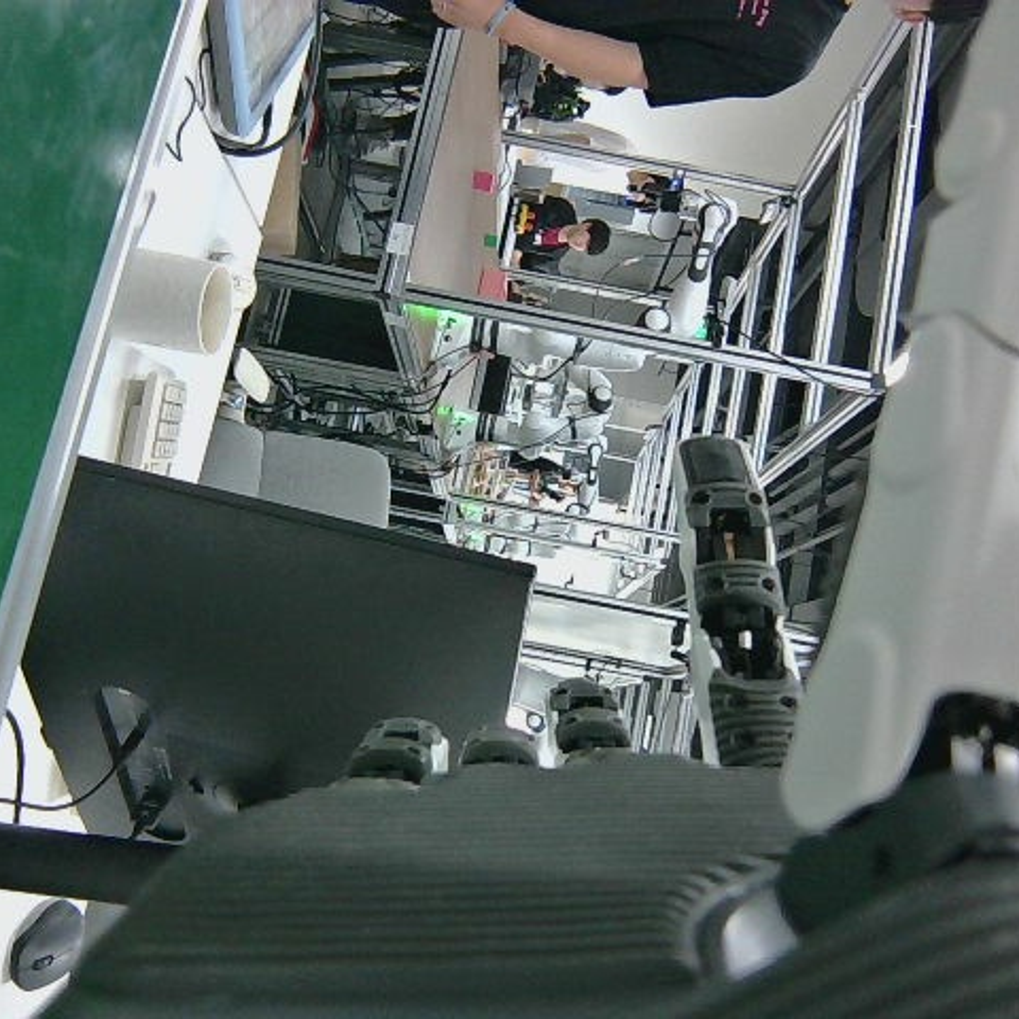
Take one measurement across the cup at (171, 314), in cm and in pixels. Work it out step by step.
True span ≈ 8.0 cm
Edge pixels: (165, 347), (183, 258)
Span in the image = √((183 − 165)² + (347 − 258)²) = 91 px
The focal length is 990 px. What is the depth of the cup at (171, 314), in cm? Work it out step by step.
Distance from the camera = focal length × true span / span in the image = 990 × 8.0 / 91 = 87.0 cm
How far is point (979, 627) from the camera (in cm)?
8.8
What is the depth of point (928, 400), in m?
0.094
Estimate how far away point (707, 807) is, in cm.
11.5
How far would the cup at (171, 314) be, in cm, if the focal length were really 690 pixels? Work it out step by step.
Distance from the camera = focal length × true span / span in the image = 690 × 8.0 / 91 = 60.7 cm
